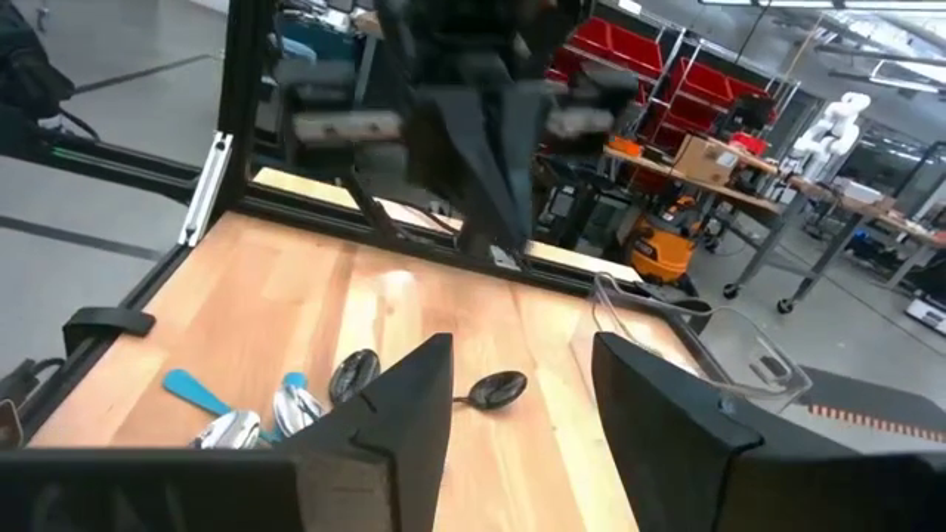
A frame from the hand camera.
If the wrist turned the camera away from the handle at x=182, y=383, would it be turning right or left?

Right

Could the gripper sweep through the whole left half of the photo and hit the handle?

Yes

